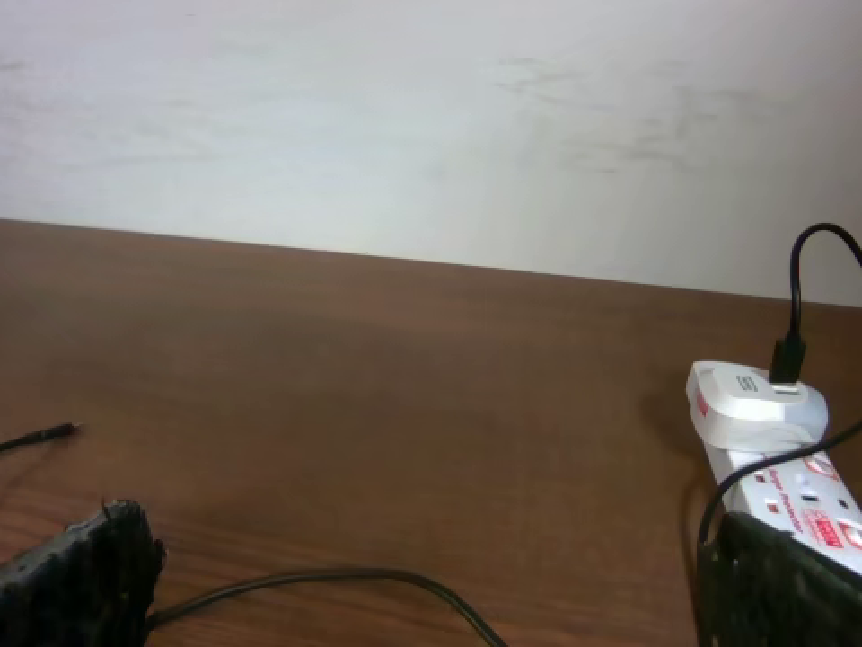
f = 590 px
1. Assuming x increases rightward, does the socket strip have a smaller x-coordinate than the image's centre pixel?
no
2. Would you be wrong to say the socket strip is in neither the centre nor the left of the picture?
no
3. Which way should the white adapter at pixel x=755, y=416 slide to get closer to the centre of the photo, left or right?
left
